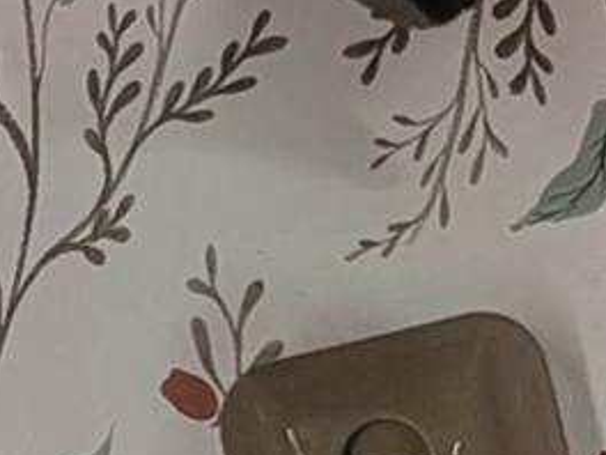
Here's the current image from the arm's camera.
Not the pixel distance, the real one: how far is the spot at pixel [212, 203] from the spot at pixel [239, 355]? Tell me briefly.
Somewhere around 2.6 cm.

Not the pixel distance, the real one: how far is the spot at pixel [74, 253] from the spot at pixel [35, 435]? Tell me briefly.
Somewhere around 3.4 cm.

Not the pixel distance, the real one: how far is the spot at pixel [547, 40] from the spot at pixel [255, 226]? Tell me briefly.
Somewhere around 5.9 cm.

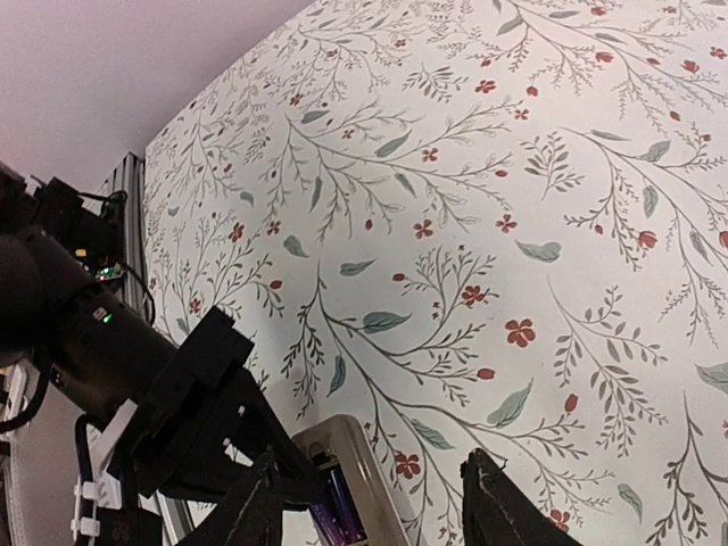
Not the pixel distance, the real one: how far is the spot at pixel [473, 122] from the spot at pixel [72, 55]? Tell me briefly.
Somewhere around 60.9 cm.

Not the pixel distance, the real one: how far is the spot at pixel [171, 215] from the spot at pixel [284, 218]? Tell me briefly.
Somewhere around 19.0 cm.

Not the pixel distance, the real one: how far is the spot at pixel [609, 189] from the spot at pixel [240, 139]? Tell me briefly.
Somewhere around 36.9 cm.

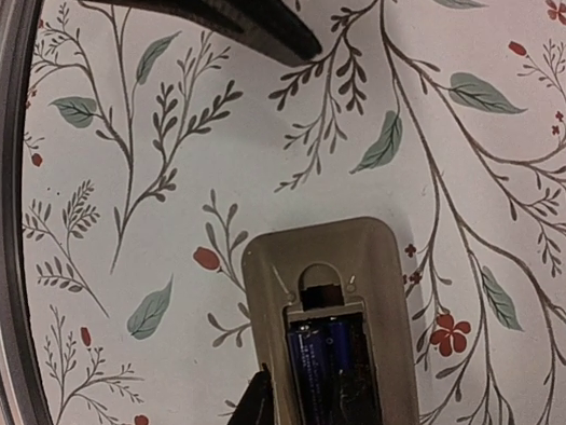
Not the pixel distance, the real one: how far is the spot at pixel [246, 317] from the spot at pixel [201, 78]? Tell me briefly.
Somewhere around 9.4 cm.

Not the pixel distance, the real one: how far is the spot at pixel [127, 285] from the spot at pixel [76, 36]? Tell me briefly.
Somewhere around 12.9 cm.

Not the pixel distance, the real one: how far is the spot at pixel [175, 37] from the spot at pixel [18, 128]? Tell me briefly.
Somewhere around 10.6 cm.

